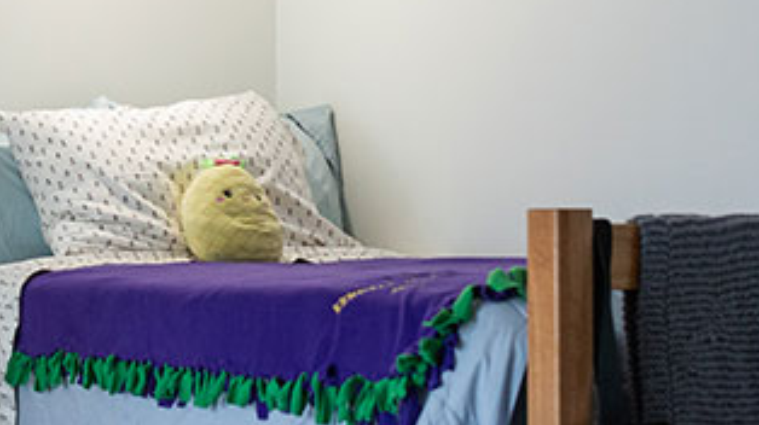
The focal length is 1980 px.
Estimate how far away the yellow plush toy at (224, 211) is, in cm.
352.8
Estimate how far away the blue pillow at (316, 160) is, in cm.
400.8
